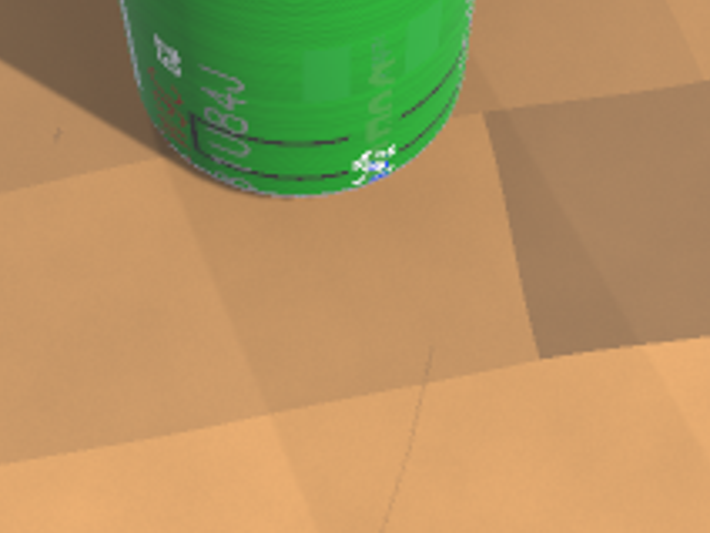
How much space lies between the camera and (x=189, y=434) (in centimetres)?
27.9

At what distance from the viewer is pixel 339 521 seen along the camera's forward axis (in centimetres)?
27.2

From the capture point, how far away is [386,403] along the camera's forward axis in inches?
11.11

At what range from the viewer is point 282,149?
0.28 meters

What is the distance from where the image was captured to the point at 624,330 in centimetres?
29.0
